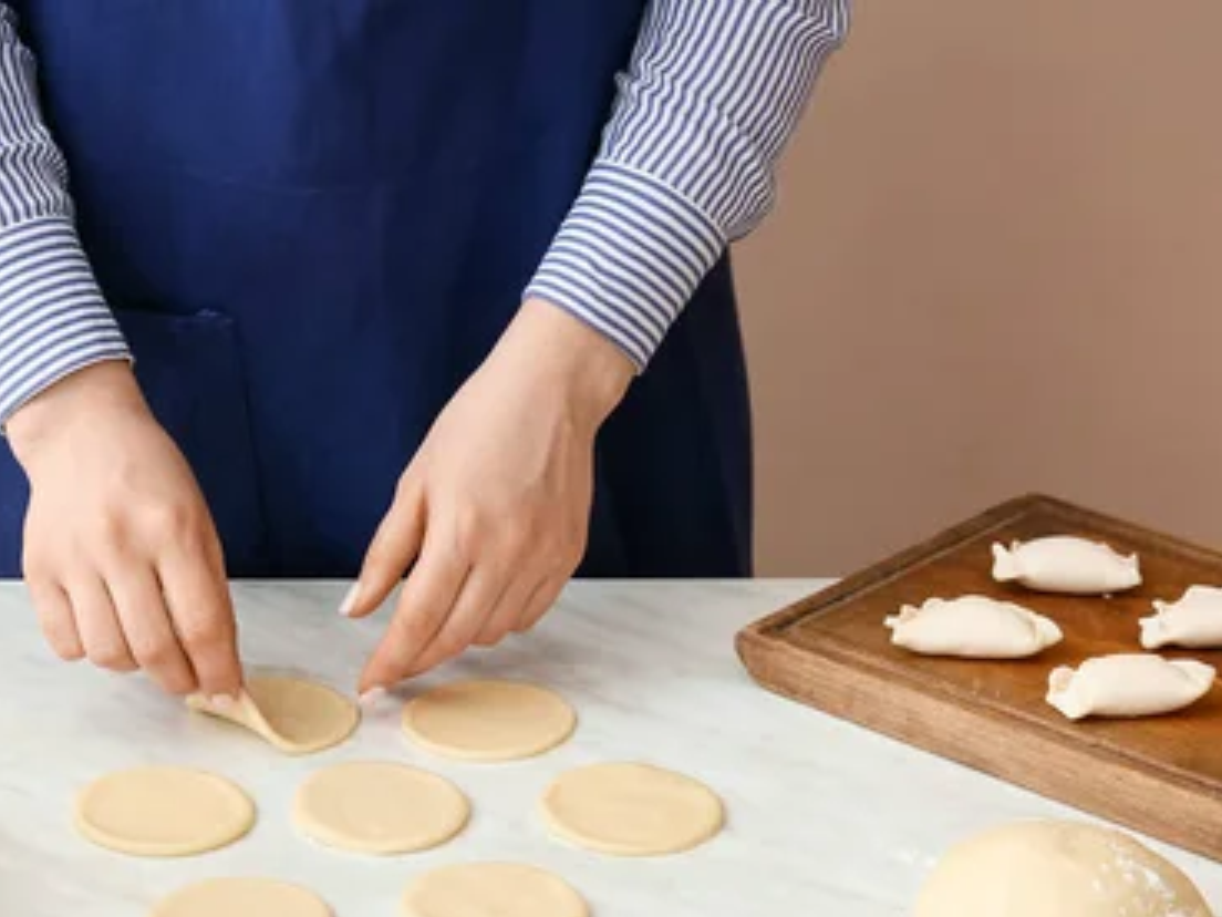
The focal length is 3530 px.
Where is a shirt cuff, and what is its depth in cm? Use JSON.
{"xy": [24, 313], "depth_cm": 159.7}
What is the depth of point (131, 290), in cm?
176.4
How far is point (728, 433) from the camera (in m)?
1.862
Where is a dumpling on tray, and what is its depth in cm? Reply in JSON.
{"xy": [1220, 619], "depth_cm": 158.4}
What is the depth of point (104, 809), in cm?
145.4
